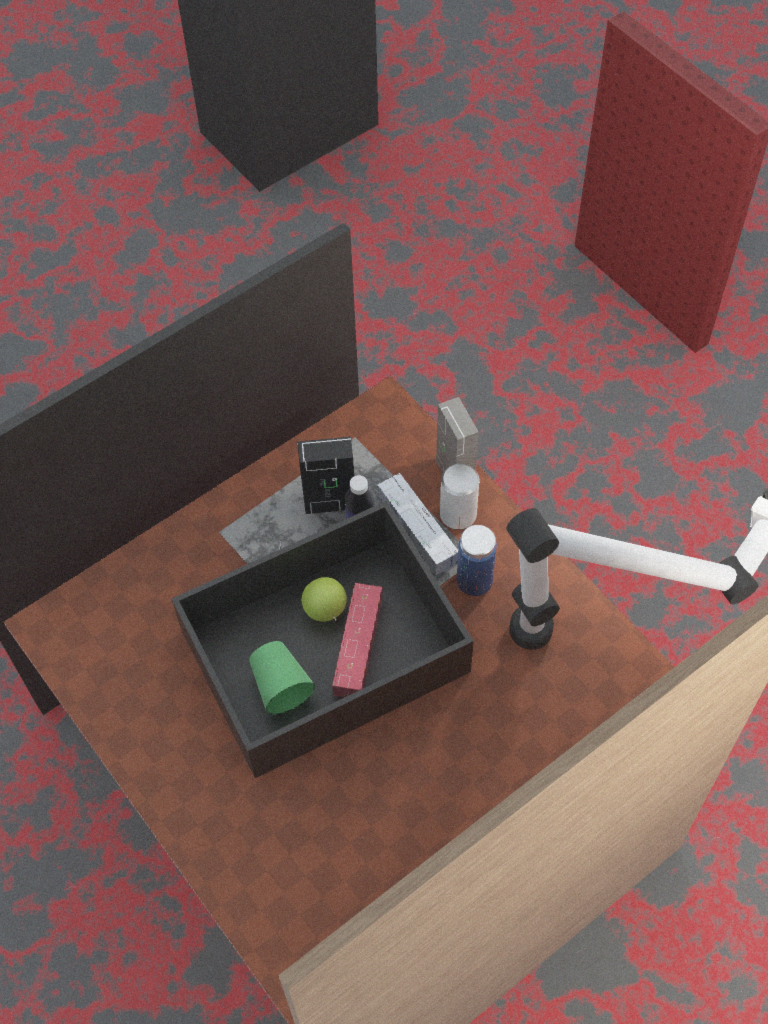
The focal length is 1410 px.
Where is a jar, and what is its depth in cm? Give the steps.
Location: (476, 560)
Opposite edges: (458, 558), (494, 562)
Apparent size = √((494 - 458)² + (562 - 558)²) = 36 px
Physical size ≈ 6.0 cm
Depth = focal length · physical size / apparent size = 1410 · 6.0 / 36 = 235.0 cm
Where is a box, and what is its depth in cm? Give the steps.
Location: (455, 435)
Opposite edges: (456, 463), (458, 397)
Apparent size = √((458 - 456)² + (463 - 397)²) = 66 px
Physical size ≈ 11.4 cm
Depth = focal length · physical size / apparent size = 1410 · 11.4 / 66 = 243.5 cm
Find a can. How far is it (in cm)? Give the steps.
Location: (459, 496)
Opposite edges: (440, 496), (477, 496)
Apparent size = 477 - 440 = 37 px
Physical size ≈ 6.4 cm
Depth = focal length · physical size / apparent size = 1410 · 6.4 / 37 = 243.9 cm
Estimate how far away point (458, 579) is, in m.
2.422
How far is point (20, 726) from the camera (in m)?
3.005
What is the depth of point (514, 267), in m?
3.641
